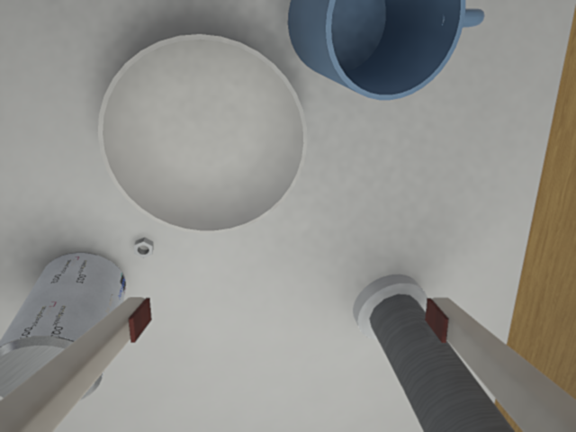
Input: How far is the fingertip position from the spot at pixel (60, 344)?
Output: Measured at the fingertips, my distance to the spot at pixel (60, 344) is 20.1 cm.
Input: Shift the hand to face the mug: how much over and up or down?
Output: Relative to where the gripper currently aims, the mug lies 7.5 cm to the right and 13.7 cm up.
Input: Given the gripper's current pointing direction, how far ahead of the fingertips is the mug?
Output: Moving straight along its axis, the tool tip reaches the level of the mug after 19.9 cm.
Input: Does the TCP fall short of the can after 5 cm along its heading?
Output: yes
Input: Along the approach axis only, how far from the fingertips to the nut?
Output: Moving straight along its axis, the tool tip reaches the level of the nut after 20.5 cm.
Input: Give the two-axis move, ignoring depth, that centers the gripper on the can.
Output: Lining up the fingers on the can means moving them 16.8 cm to the left and 6.5 cm down.
Input: How should I move — left/right, up/down — so the gripper aims at the spot at pixel (119, 90)?
Output: Relative to where the gripper currently aims, the spot at pixel (119, 90) lies 11.5 cm to the left and 9.3 cm up.
Input: distance gripper fingertips→the spot at pixel (475, 279)?
Output: The spot at pixel (475, 279) is located 41.1 cm from the end effector's fingertips.
